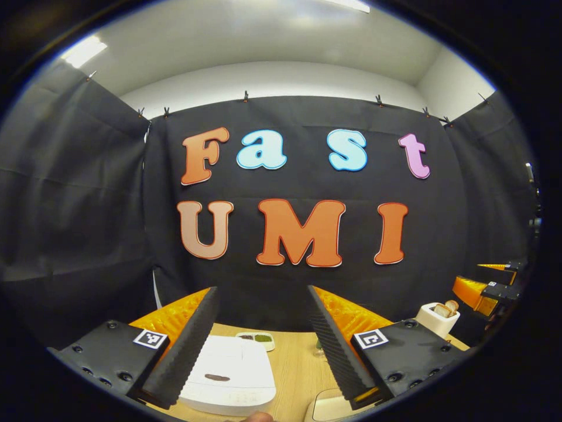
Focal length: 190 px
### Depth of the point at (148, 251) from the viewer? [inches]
34.6in

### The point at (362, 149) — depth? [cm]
73.0cm

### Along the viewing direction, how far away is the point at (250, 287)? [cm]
77.5cm

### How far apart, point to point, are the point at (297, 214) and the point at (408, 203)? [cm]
49.1cm

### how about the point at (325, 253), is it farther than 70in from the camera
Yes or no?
no

